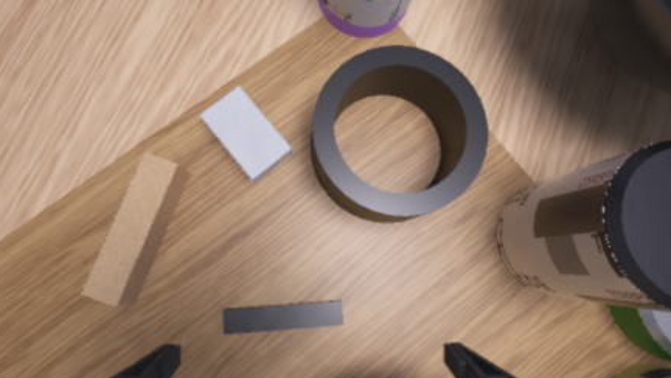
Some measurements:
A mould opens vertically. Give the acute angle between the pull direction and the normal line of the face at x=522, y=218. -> 90°.
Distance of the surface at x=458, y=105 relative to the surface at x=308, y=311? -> 0.152 m.
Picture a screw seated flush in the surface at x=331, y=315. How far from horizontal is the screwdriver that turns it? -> 90°.
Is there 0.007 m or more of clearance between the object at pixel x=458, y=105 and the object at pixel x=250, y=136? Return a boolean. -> True
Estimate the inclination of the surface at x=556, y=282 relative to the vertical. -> 0°.
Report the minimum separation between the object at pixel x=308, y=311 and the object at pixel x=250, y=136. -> 0.077 m.
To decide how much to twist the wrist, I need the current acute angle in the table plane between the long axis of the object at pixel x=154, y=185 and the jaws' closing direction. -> 70°.
